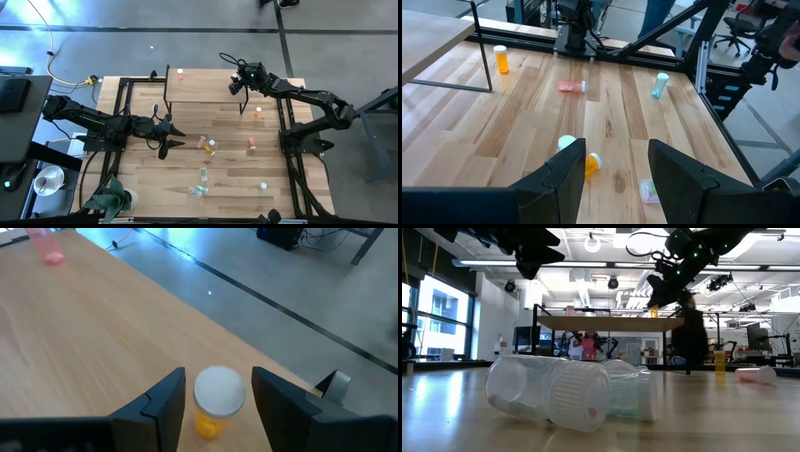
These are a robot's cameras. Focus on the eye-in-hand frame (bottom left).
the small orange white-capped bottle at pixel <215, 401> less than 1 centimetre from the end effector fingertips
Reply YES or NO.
NO.
